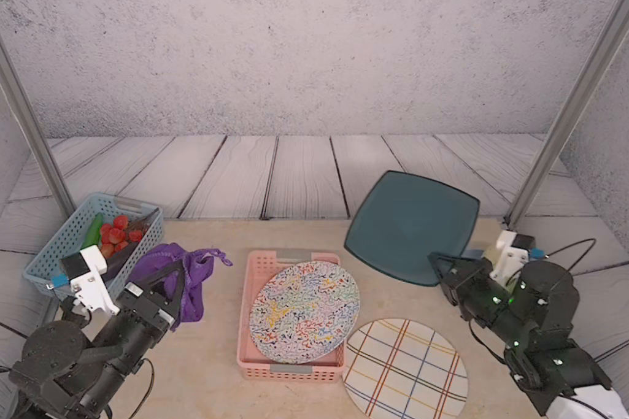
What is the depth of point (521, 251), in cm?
67.0
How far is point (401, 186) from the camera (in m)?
0.821
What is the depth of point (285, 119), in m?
1.052
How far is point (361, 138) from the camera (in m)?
1.085
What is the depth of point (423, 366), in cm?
95.5
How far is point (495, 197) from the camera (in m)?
1.230
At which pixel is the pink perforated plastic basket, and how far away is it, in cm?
(254, 360), 96.9 cm
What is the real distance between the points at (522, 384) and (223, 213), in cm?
88.1
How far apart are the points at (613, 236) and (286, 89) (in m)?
0.725
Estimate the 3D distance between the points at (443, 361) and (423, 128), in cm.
52.3
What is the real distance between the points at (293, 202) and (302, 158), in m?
0.150
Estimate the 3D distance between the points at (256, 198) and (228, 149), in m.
0.159
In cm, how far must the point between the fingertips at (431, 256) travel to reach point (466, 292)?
10.4
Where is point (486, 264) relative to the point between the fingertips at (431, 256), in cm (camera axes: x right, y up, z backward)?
4.2, -1.1, 10.4
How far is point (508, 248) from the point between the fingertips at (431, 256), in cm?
11.3
